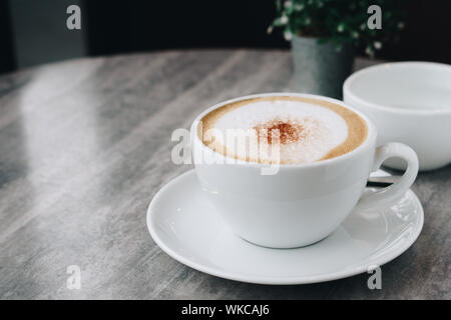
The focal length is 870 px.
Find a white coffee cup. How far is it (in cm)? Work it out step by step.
Pixel: (296, 187)
Edges: (205, 195), (414, 179)
Size in the image = √((414 - 205)² + (195 - 179)²) = 210 px
Actual size ≈ 11.8 cm
Distance = focal length × actual size / size in the image = 870 × 11.8 / 210 = 48.9 cm
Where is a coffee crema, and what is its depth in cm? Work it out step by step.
Pixel: (282, 130)
Edges: (197, 130), (366, 130)
Size in the image = 366 - 197 = 169 px
Actual size ≈ 9.9 cm
Distance = focal length × actual size / size in the image = 870 × 9.9 / 169 = 51.0 cm
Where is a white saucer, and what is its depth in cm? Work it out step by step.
Pixel: (278, 266)
Edges: (149, 230), (410, 244)
Size in the image = √((410 - 149)² + (244 - 230)²) = 261 px
Actual size ≈ 15.4 cm
Distance = focal length × actual size / size in the image = 870 × 15.4 / 261 = 51.3 cm
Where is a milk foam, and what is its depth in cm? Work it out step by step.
Pixel: (284, 112)
Edges: (213, 124), (347, 133)
Size in the image = √((347 - 213)² + (133 - 124)²) = 134 px
Actual size ≈ 8.0 cm
Distance = focal length × actual size / size in the image = 870 × 8.0 / 134 = 51.9 cm
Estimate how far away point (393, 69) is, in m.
0.675
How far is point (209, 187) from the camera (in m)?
0.508
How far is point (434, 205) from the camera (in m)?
0.574
